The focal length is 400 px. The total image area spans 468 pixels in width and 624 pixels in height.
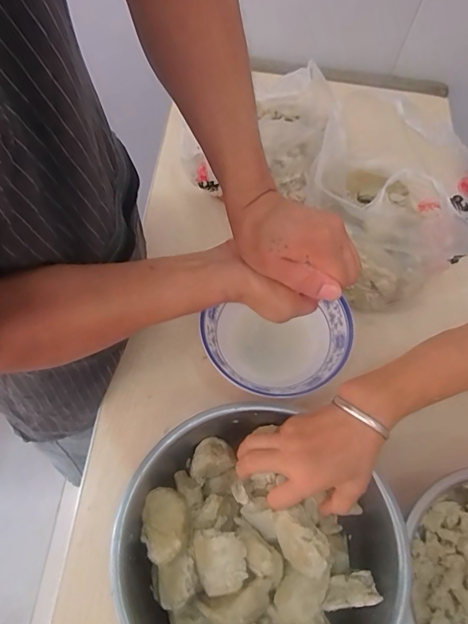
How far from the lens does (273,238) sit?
0.328 meters

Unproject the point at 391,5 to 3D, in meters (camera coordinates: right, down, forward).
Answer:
(0.306, -0.591, 0.841)

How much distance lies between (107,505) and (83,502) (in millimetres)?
29

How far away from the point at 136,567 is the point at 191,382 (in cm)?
23.4

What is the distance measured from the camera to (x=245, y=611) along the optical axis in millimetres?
362

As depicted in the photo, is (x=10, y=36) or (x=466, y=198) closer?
(x=10, y=36)

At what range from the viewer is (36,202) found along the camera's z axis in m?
0.292

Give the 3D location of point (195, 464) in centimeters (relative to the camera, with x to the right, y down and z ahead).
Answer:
(-4.5, 18.0, 45.5)

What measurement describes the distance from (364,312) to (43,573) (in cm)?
111.1

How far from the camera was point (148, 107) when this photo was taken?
78.0cm

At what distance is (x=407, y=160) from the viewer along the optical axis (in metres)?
0.635

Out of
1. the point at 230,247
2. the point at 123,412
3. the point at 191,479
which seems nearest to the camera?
the point at 230,247

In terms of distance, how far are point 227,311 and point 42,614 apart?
1.027m

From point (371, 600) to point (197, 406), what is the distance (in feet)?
0.953

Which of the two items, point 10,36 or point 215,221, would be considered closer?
point 10,36

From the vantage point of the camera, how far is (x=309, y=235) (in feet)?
1.048

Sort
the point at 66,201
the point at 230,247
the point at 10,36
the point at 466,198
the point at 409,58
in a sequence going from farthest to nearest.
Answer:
the point at 409,58 > the point at 466,198 > the point at 230,247 > the point at 66,201 > the point at 10,36

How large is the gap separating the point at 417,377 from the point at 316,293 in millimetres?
160

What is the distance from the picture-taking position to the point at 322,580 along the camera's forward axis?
38.1cm

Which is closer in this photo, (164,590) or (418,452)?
(164,590)

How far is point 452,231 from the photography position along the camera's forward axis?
52.5 cm

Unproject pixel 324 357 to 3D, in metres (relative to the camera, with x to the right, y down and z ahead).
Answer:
(0.125, 0.065, 0.552)

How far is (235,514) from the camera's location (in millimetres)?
434
